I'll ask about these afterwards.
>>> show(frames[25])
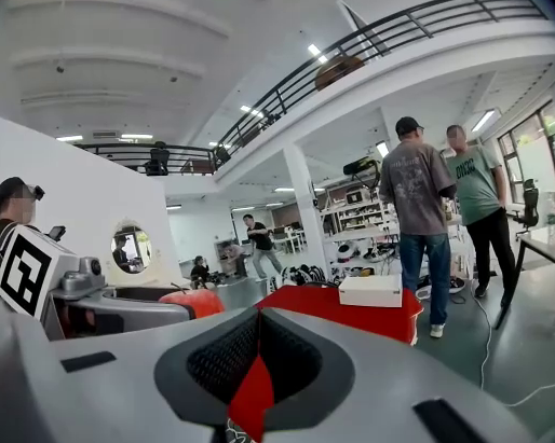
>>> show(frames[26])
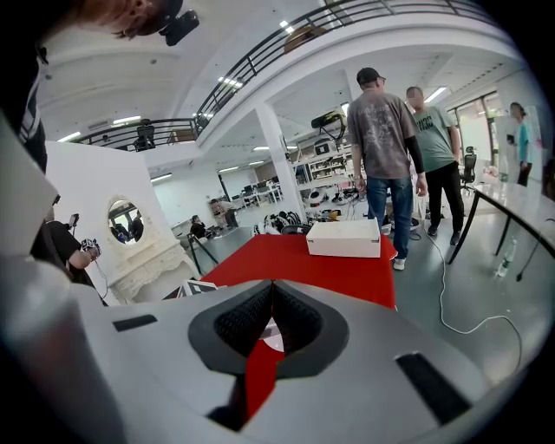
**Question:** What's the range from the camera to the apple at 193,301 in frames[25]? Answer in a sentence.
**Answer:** The camera sees the apple at 193,301 in frames[25] at a depth of 0.15m.

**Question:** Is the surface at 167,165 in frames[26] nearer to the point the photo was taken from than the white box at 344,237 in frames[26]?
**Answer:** No.

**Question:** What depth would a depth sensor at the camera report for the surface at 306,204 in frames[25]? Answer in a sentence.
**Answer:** From where the picture was taken, the surface at 306,204 in frames[25] is about 2.50m away.

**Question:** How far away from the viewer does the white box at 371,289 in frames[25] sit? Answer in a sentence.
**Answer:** Seen from the camera, the white box at 371,289 in frames[25] lies at a depth of 0.55m.

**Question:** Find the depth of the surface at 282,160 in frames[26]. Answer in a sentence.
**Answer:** The distance between the lens and the surface at 282,160 in frames[26] is 2.09m.

